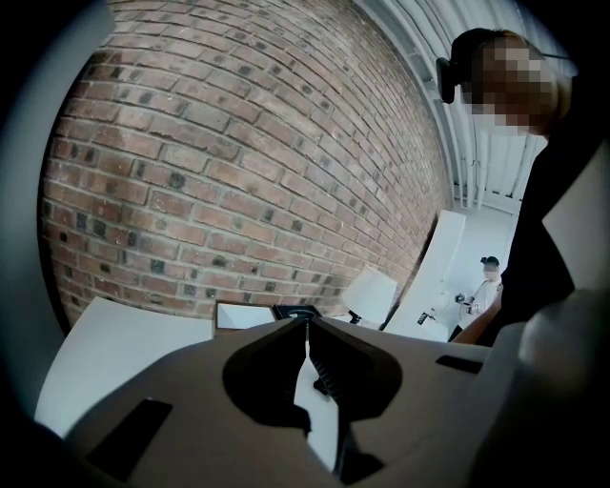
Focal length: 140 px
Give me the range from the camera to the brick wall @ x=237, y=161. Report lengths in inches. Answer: 12.9 in
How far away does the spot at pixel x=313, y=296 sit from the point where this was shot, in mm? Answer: 638 mm
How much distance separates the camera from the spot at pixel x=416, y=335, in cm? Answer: 107.2 cm
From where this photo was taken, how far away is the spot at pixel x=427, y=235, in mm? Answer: 1279 mm
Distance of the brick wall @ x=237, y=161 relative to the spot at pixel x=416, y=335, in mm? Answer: 1855 mm
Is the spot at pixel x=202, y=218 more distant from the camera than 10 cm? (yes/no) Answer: yes
